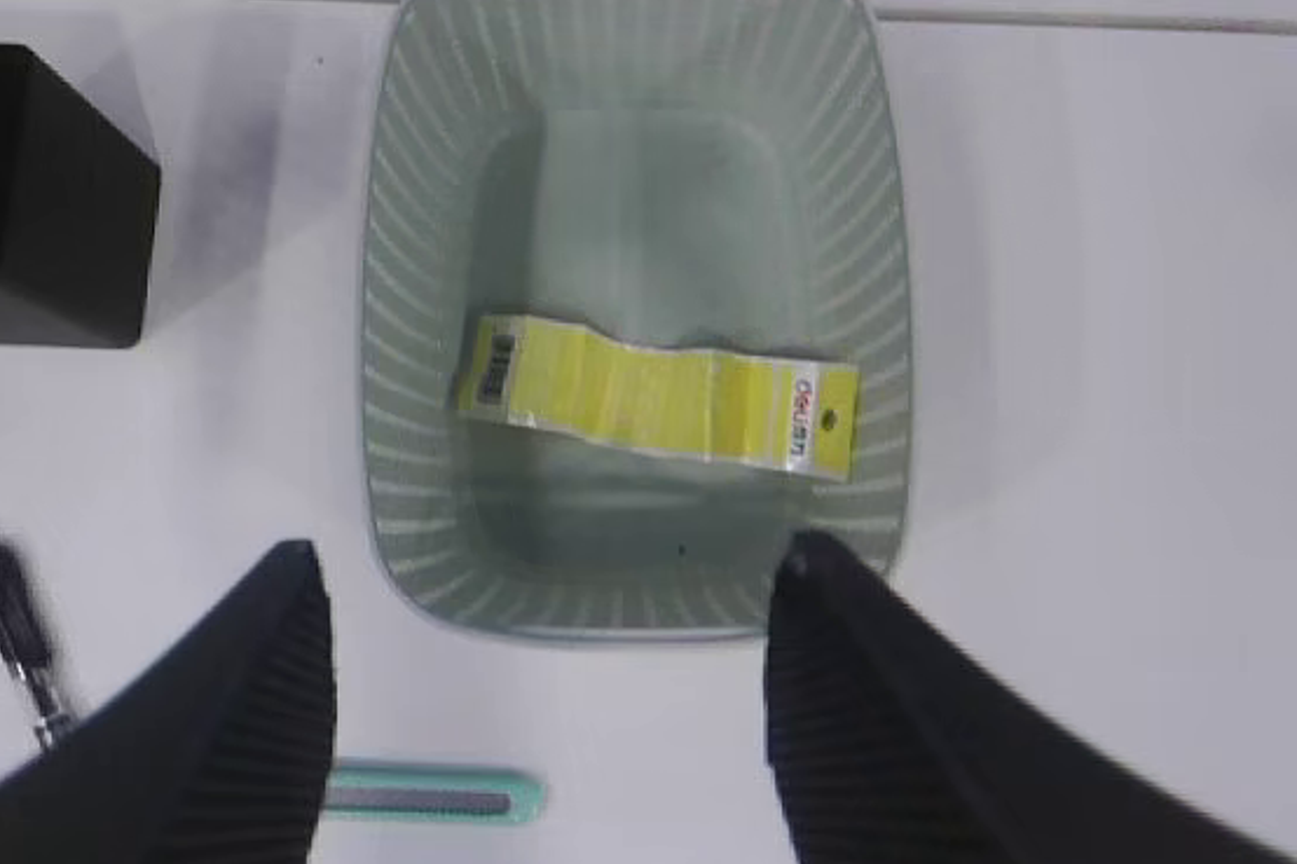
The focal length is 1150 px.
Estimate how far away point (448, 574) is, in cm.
34.9
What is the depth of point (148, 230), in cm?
42.8
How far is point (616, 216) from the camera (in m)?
0.423
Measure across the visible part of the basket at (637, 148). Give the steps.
Physical size ~ 16.0 cm
Edge pixels: (364, 279), (907, 279)
Size in the image = 907 - 364 = 543 px
